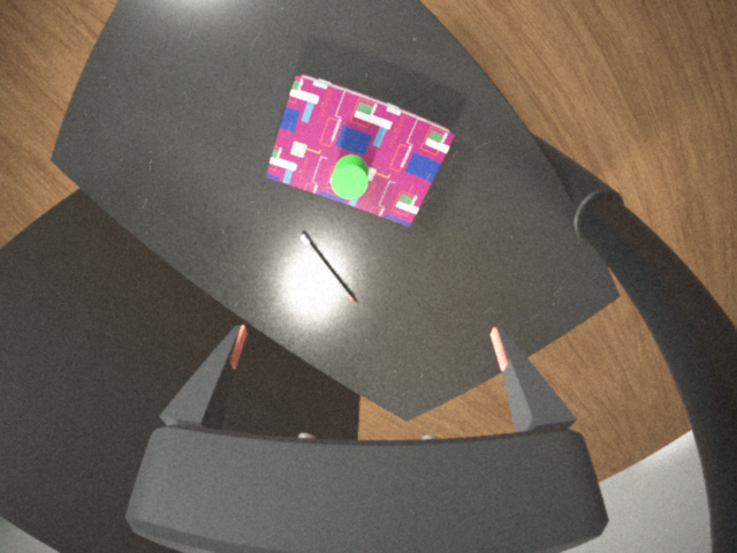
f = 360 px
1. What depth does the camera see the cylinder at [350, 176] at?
That's 35.6 cm.
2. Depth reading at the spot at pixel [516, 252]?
That's 48.4 cm.
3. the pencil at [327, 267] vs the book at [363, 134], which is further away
It's the pencil.
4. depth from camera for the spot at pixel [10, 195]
Approximately 119.6 cm.
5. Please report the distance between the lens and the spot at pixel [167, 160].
Estimated at 41.3 cm.
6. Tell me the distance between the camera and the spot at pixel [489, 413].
202.4 cm or so.
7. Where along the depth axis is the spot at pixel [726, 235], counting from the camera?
It's about 121.6 cm away.
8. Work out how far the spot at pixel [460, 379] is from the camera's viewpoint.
Approximately 65.1 cm.
